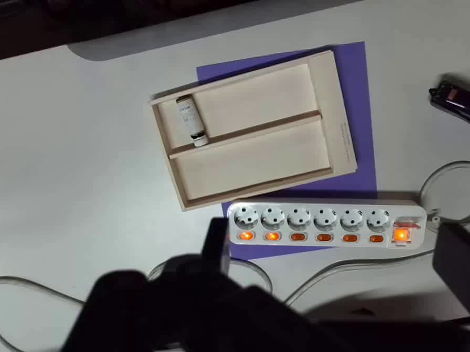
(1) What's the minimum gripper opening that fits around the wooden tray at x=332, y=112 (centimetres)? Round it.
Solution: 19
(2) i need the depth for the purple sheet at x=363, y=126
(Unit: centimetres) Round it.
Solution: 60
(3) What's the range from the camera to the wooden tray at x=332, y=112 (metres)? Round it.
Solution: 0.59
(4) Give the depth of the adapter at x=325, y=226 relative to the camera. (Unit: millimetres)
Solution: 619
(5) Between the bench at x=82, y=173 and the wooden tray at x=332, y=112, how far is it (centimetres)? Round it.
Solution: 41
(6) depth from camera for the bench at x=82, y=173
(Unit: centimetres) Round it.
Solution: 62
